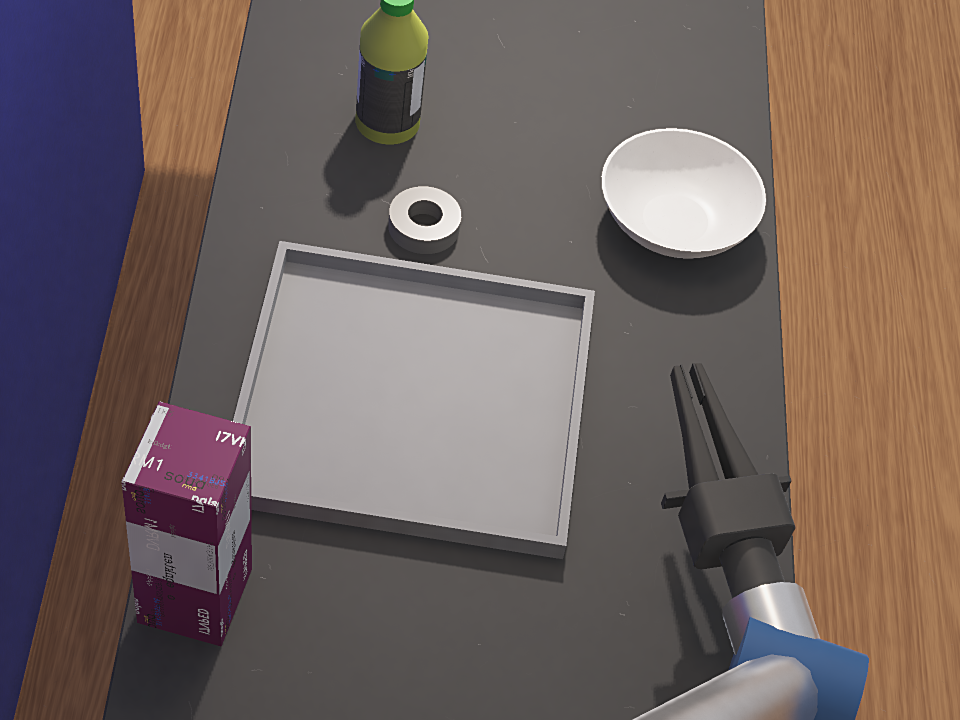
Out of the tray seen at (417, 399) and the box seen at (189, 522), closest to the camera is the box.
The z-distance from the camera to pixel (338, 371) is 1.5 m.
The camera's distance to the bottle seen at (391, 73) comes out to 1.6 m.
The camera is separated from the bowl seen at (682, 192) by 1.7 m.
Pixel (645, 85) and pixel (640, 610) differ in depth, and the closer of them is pixel (640, 610).
